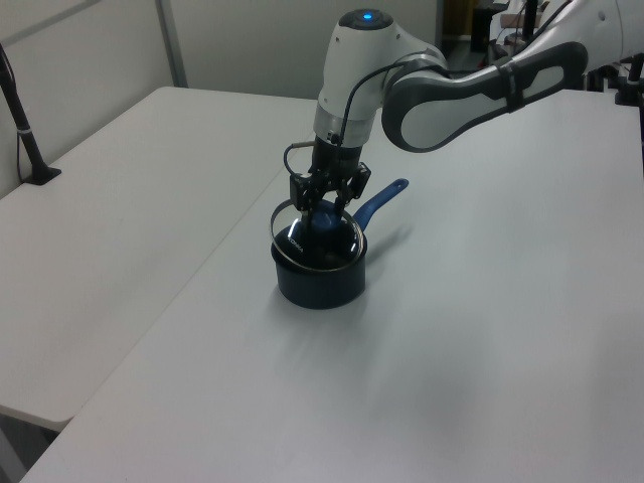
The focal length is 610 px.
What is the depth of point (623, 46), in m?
0.769
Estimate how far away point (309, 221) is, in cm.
101.6
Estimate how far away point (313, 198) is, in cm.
98.0
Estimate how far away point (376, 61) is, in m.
0.808
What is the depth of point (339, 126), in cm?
86.9
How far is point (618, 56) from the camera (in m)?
0.787
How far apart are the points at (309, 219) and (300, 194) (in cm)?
6.7
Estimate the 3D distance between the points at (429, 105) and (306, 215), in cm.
32.4
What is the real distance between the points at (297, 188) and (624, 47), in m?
0.482
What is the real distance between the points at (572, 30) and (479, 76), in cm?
12.3
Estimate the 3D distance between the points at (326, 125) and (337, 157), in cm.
5.6
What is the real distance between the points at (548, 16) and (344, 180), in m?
0.371
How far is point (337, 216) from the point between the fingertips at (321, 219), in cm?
2.9
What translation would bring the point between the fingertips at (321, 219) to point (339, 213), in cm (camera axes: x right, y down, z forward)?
3.1, -1.0, -0.3
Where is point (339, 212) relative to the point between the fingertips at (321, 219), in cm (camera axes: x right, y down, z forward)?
3.1, -1.2, -0.4
